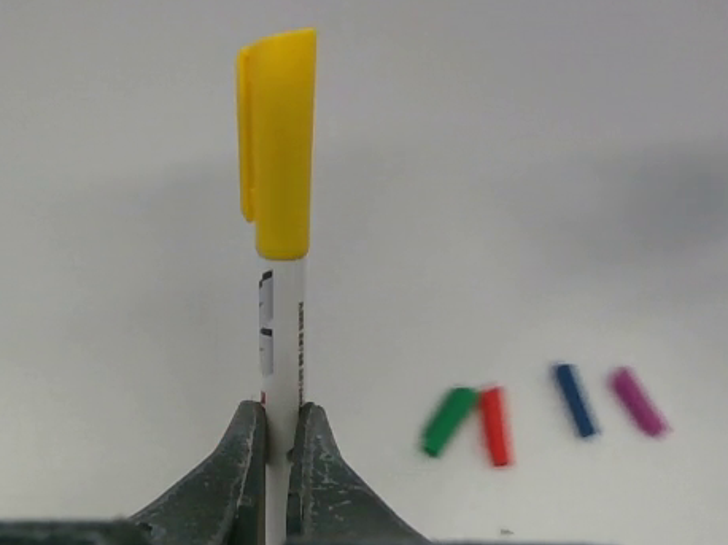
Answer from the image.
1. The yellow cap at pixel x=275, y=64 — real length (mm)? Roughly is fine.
39 mm
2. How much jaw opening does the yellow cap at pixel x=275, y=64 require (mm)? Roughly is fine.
13 mm
